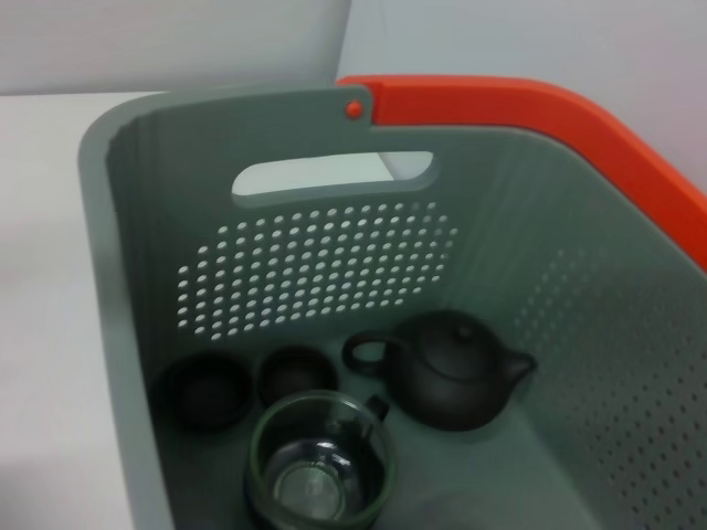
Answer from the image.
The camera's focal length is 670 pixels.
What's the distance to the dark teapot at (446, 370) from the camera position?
Approximately 387 mm.

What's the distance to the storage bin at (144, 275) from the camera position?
Approximately 312 mm.

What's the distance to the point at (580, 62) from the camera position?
Approximately 419 mm.

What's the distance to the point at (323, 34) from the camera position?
Approximately 631 mm.

